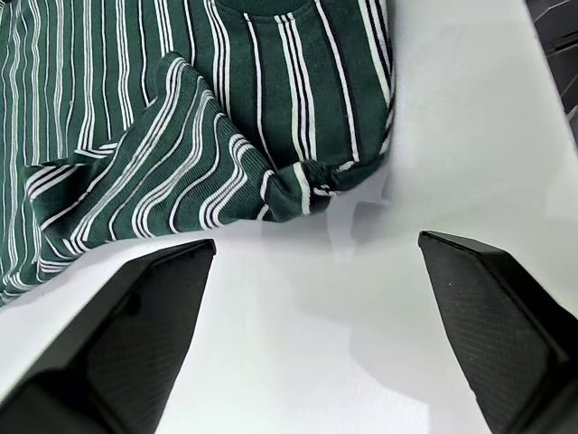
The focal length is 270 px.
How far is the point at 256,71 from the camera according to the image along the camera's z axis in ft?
0.47

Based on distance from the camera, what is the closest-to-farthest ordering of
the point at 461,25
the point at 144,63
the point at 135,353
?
the point at 135,353
the point at 461,25
the point at 144,63

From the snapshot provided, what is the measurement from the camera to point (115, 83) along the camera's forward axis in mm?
196

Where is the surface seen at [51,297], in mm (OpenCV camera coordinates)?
(-196, 53, 218)

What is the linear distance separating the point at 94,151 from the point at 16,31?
0.654 ft

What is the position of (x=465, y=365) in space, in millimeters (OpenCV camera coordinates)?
(47, 37, 76)

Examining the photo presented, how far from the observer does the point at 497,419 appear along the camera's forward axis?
0.06m

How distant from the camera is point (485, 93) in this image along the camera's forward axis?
0.384 ft

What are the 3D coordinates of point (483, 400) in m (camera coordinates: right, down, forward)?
(0.047, 0.042, 0.068)

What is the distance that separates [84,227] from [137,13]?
153mm

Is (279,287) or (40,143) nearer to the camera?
(279,287)

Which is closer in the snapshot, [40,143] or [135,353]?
[135,353]

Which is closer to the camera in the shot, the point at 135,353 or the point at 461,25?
the point at 135,353

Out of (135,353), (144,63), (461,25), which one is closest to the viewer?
(135,353)

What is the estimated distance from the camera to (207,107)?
0.15 m

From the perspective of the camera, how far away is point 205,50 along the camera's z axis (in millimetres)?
159

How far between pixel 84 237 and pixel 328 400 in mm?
185

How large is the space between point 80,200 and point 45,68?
149 mm

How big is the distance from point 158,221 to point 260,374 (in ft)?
0.34

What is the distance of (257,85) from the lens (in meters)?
0.14

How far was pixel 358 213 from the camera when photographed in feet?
0.43

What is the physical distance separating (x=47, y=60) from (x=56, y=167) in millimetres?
128

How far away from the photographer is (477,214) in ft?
0.38
